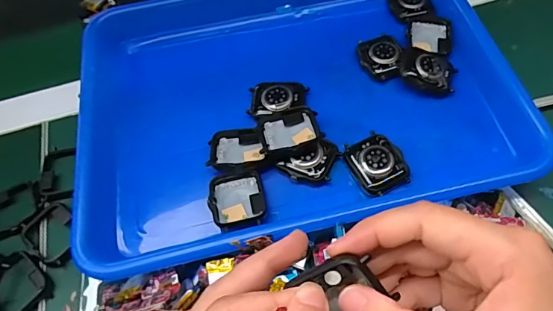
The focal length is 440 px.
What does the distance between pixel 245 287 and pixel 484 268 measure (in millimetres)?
98

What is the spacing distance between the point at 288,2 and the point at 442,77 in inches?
6.38

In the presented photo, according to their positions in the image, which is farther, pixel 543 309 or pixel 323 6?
pixel 323 6

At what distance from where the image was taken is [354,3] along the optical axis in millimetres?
408

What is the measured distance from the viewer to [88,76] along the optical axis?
0.36 metres

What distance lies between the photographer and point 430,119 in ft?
1.08

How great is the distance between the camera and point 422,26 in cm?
37.6

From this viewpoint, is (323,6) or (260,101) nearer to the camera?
(260,101)

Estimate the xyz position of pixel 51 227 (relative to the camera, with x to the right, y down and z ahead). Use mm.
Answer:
(-167, 54, 338)

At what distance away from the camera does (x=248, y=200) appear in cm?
31.0

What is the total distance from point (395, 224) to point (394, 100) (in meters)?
0.19

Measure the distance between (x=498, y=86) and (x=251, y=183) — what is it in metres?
0.20

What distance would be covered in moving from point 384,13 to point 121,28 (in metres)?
0.23

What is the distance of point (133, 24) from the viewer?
0.39 meters

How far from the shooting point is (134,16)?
1.282 ft

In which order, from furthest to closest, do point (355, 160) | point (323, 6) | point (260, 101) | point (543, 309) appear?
point (323, 6), point (260, 101), point (355, 160), point (543, 309)

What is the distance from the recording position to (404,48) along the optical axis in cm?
35.7

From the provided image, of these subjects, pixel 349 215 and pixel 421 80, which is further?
pixel 421 80

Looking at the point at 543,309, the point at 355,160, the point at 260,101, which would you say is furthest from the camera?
the point at 260,101

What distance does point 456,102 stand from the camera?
332mm

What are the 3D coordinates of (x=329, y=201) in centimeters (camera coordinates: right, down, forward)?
(3.7, 3.2, 30.3)

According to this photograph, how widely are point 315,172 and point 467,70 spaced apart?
152mm

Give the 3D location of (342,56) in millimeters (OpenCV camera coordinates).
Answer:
(58, -86, 374)
